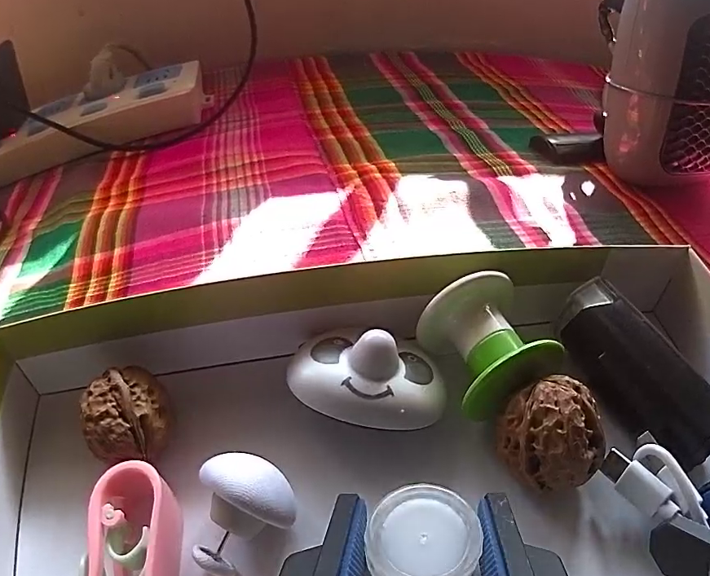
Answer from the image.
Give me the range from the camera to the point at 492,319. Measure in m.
Around 0.138 metres.

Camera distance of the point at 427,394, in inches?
Around 5.1 inches.

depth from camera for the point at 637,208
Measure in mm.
Around 238 millimetres.

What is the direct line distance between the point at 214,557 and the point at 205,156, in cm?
Around 22.0 centimetres.

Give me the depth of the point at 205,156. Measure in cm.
Around 27.0 centimetres.

